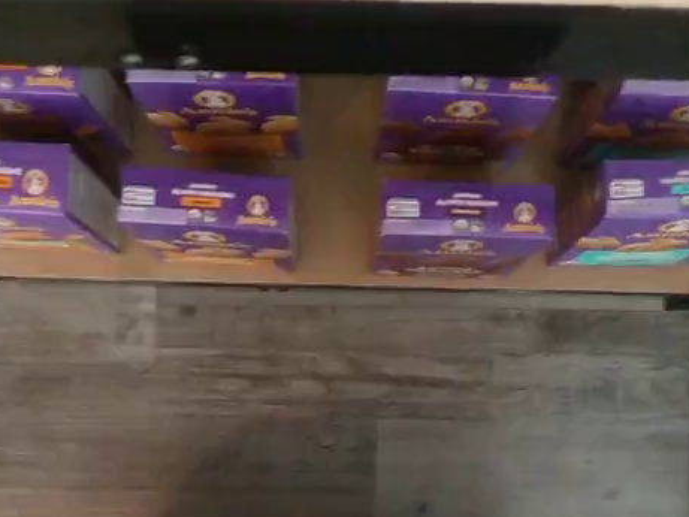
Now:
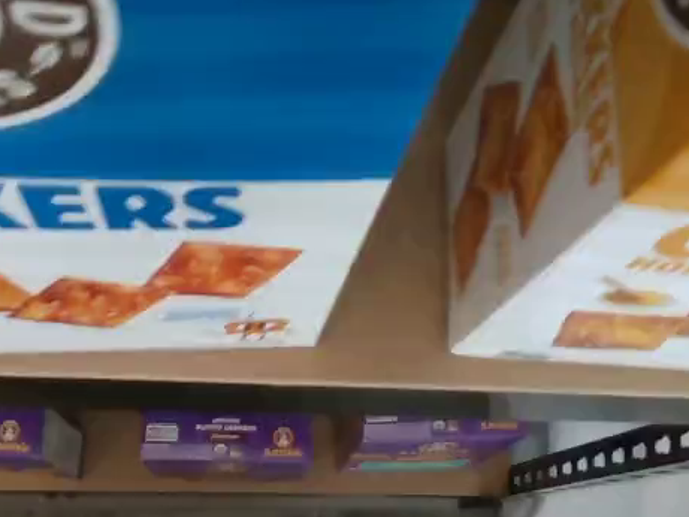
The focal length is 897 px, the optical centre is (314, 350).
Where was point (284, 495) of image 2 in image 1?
[485, 294]
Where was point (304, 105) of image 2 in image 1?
out of view
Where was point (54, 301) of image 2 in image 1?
out of view
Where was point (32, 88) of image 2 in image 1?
out of view
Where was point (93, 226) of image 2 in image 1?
out of view
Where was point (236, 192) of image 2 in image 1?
out of view
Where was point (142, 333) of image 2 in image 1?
out of view
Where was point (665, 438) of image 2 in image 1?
out of view
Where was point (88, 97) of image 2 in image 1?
out of view
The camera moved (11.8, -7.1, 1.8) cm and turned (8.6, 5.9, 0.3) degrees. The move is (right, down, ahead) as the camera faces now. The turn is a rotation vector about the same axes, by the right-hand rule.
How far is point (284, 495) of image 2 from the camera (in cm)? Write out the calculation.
In image 1: (485, 294)
Lens distortion: small
Without the rotation = (485, 294) rotated by (-8.6, -5.9, -0.3) degrees = (391, 428)
Parallax in x = 391 - 284 = 107 px
Pixels from centre = 391 - 314 = 77 px
Depth = (focal length * move right - pixels from centre * move ahead) / parallax = (897 * 11.8 - 77 * 1.8) / 107 = (10584.6 - 138.6) / 107 = 10446 / 107 = 97.6 cm
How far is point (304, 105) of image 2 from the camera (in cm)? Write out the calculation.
In image 1: out of view, so can't triangulate
Depth by eye ≈ 12.7 cm
